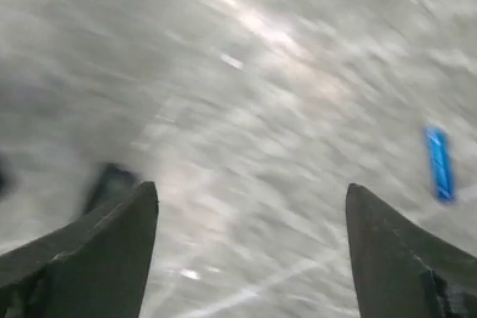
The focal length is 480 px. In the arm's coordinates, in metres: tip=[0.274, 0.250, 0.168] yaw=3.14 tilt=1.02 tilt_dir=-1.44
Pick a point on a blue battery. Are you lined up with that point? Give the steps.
Blue battery: pixel (436, 137)
Going straight down, the gripper lands at: (313, 197)
Gap right in the picture ≈ 0.075 m
Gap up in the picture ≈ 0.035 m
Picture right, in the arm's axes = (cos(yaw), sin(yaw)) = (cos(3.14), sin(3.14)) = (-1.000, 0.002)
Picture up, in the arm's axes = (-sin(yaw), cos(yaw)) = (-0.002, -1.000)
Move = gap right · picture right + gap up · picture up = 0.075 · (-1.000, 0.002) + 0.035 · (-0.002, -1.000) = (-0.075, -0.035) m
Goal = tip + move = (0.274, 0.250) + (-0.075, -0.035) = (0.199, 0.215) m
Distance to move = √((-0.075)² + (-0.035)²) = 0.083 m
Lined up (within 0.02 m)? 0.083 ≥ 0.02, so no
